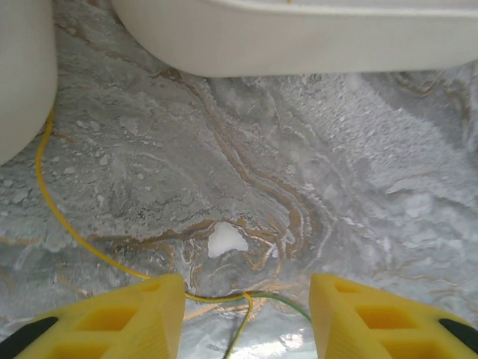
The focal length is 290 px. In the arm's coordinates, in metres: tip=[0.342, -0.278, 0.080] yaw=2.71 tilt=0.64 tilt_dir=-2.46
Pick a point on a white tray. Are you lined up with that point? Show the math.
White tray: pixel (206, 37)
Where the gripper would land if lowered straight down: (209, 261)
Offset right in the picture ≈ -0.012 m
Offset up in the picture ≈ 0.087 m
Picture right, in the arm's axes = (cos(yaw), sin(yaw)) = (cos(2.71), sin(2.71)) = (-0.908, 0.418)
Picture up, in the arm's axes = (-sin(yaw), cos(yaw)) = (-0.418, -0.908)
Move = offset right × picture right + offset up × picture up = -0.012 × (-0.908, 0.418) + 0.087 × (-0.418, -0.908) = (-0.025, -0.084) m
Target = tip + move = (0.342, -0.278) + (-0.025, -0.084) = (0.317, -0.362) m
Distance to move = √((-0.025)² + (-0.084)²) = 0.088 m
Lined up (within 0.02 m)? 0.088 ≥ 0.02, so no
